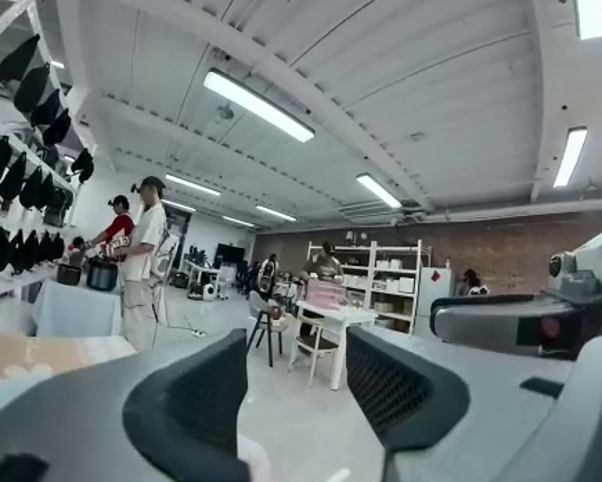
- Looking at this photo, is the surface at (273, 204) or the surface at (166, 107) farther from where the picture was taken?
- The surface at (273, 204)
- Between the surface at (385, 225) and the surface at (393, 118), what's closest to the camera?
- The surface at (393, 118)
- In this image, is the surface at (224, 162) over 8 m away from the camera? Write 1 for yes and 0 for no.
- 0
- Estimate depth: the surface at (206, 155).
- ~3.44 m
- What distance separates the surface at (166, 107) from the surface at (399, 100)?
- ~2.92 m
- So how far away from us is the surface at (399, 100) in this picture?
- ~1.72 m
